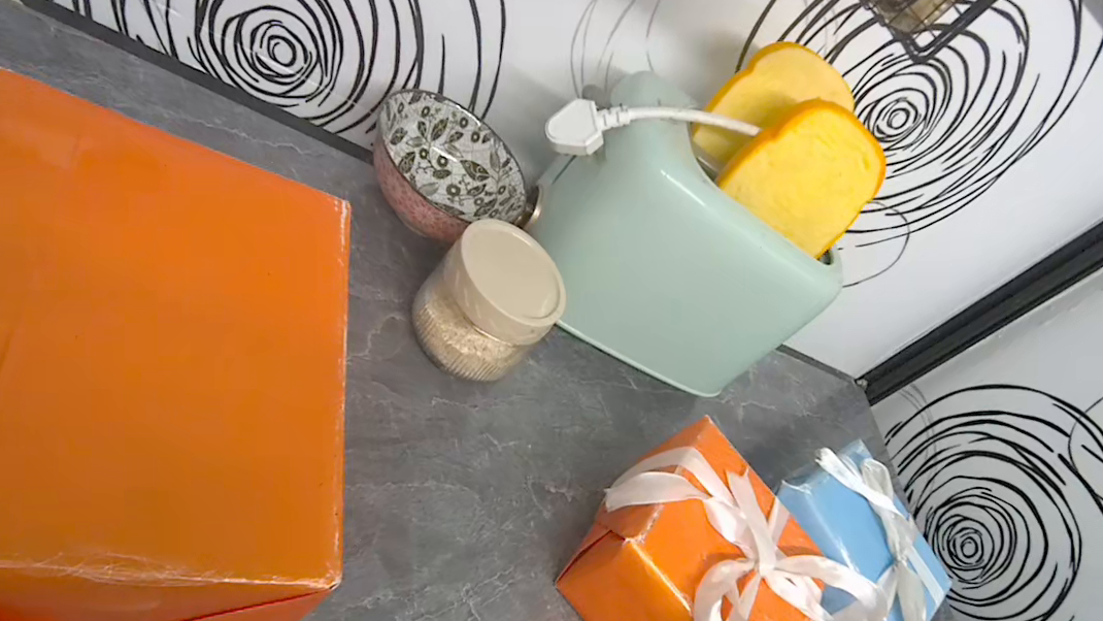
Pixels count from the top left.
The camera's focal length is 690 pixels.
Input: How much is the width of the jar located at [494, 293]?
Output: My estimate is 0.099 metres.
Input: What's the straight distance from the small orange paper-wrapped box located at [54, 504] over to the patterned bowl located at [445, 169]?
Output: Estimated: 0.386 metres.
Input: What's the distance to the patterned bowl from the camera position?
Output: Roughly 0.540 metres.
Input: For this image, determine the depth of the small orange paper-wrapped box located at [54, 504].
Output: The small orange paper-wrapped box located at [54, 504] sits about 0.199 metres away.
Input: What is the depth value of the white satin ribbon located at [644, 487]?
Output: Roughly 0.414 metres from the viewpoint.
